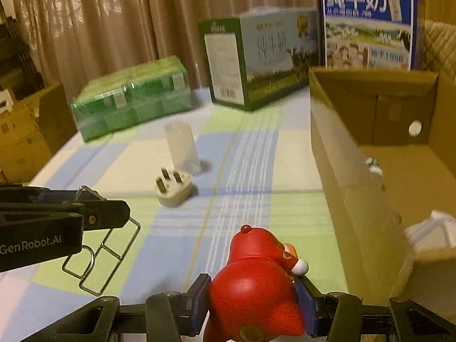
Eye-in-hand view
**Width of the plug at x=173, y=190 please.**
1.9 inches

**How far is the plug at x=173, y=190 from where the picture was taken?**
14.5 inches

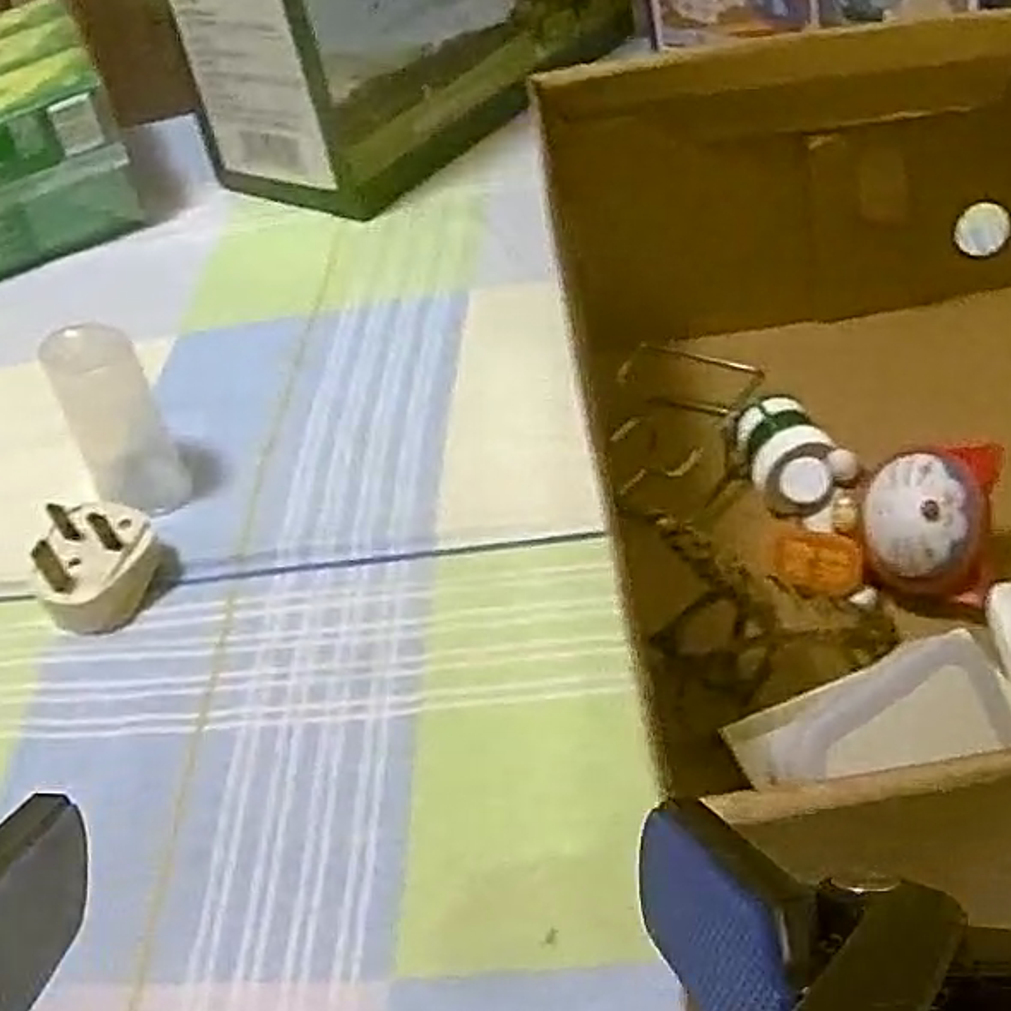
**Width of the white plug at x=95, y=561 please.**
1.9 inches

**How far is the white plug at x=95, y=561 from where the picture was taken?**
19.2 inches

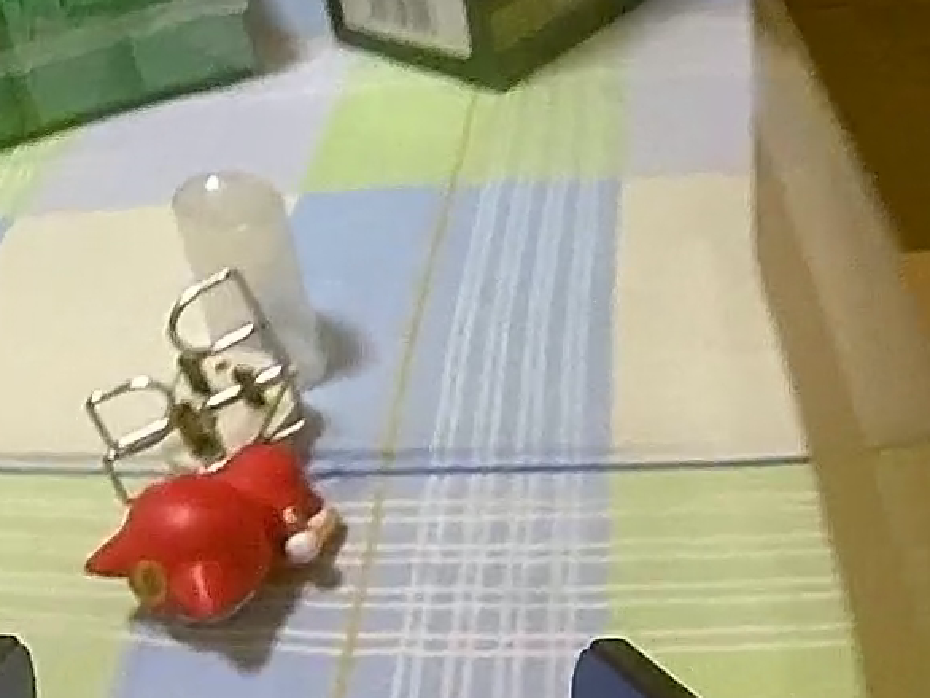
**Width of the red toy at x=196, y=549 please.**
1.7 inches

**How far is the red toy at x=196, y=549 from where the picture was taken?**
13.5 inches

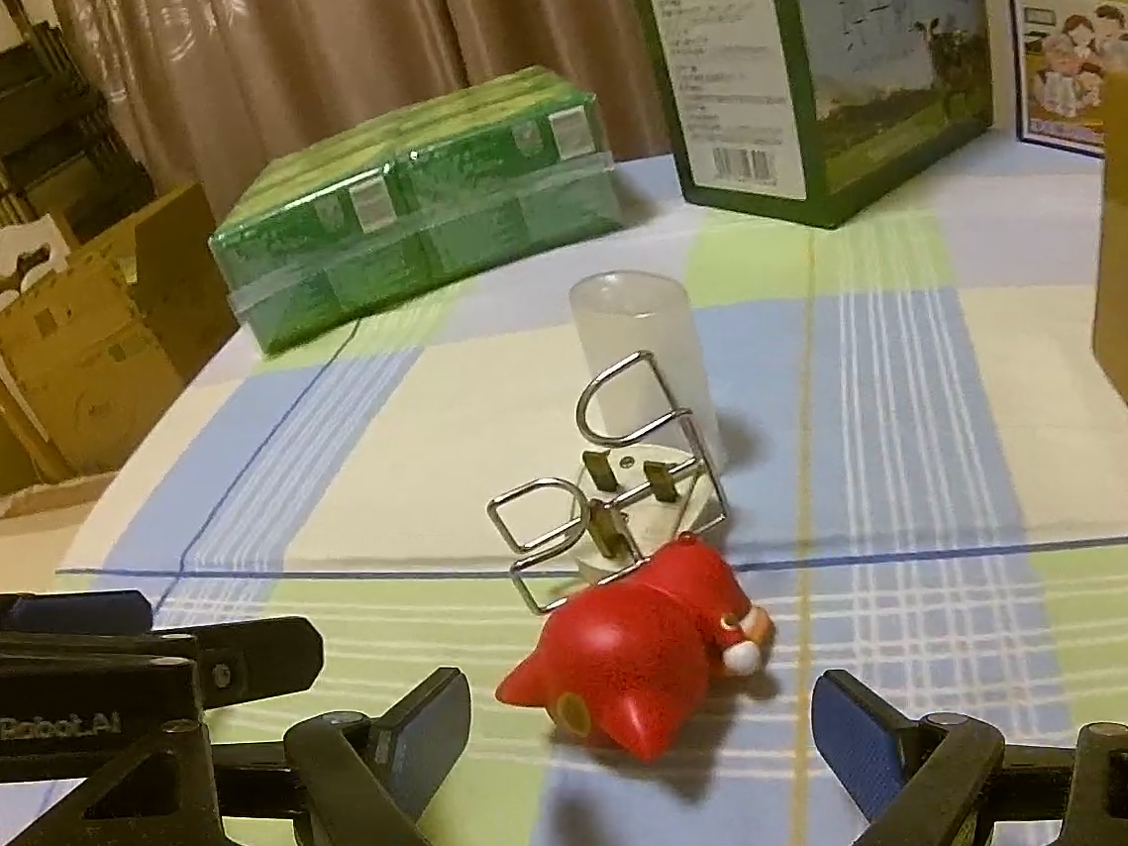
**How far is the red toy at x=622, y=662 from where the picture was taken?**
7.0 inches

